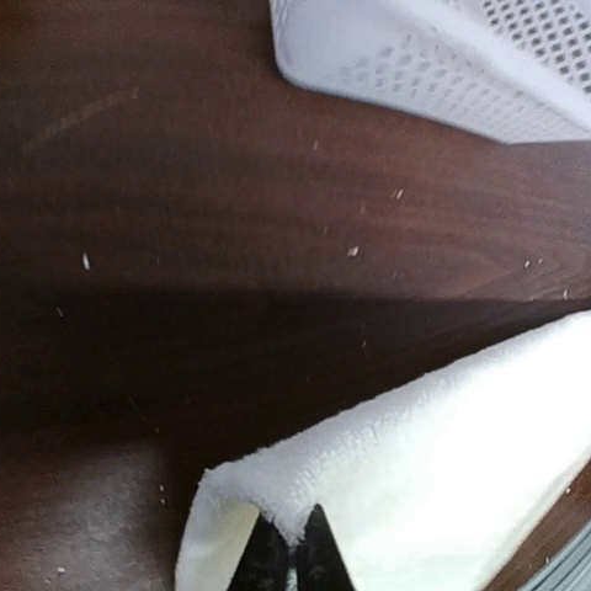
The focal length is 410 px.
<question>Moving the white perforated basket at (507, 70) which way, right or left, would make it less off-centre in the picture?</question>
<answer>Left</answer>
<question>Reading the photo left to right like a line of English text, do you come to the white perforated basket at (507, 70) before or after the photo's centre?</question>
<answer>After</answer>
